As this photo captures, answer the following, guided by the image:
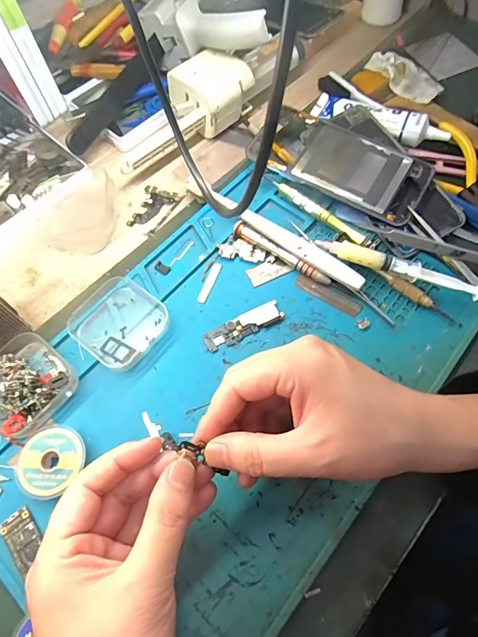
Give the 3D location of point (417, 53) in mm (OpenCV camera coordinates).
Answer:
(208, -309, 448)

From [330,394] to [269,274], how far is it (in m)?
0.155

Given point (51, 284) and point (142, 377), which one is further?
point (51, 284)

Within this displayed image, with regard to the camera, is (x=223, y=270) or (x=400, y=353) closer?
(x=400, y=353)

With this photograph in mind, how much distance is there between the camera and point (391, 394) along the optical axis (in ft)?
0.646

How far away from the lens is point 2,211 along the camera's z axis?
35.9cm

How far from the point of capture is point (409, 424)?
0.192 meters

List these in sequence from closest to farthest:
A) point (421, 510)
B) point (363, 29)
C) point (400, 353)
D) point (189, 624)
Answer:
point (189, 624)
point (421, 510)
point (400, 353)
point (363, 29)

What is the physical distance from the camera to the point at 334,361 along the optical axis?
0.198m

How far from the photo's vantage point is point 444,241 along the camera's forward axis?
1.038ft

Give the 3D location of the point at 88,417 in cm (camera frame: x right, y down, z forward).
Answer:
(-10.9, 7.2, 27.7)

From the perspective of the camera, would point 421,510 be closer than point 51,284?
Yes

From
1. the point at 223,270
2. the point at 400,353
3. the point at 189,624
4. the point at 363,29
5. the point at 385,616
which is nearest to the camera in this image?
the point at 189,624

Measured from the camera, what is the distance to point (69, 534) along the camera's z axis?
18.6cm

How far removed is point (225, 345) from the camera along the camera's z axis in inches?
11.82

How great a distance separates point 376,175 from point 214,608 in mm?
349

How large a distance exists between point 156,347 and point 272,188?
0.183 meters

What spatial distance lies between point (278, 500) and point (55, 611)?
0.136 meters

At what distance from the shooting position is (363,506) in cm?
24.9

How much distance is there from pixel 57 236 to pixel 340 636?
0.368m

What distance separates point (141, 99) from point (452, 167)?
32.8 cm

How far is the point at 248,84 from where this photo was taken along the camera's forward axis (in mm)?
375

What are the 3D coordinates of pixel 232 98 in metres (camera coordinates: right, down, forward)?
(-0.007, -0.211, 0.368)
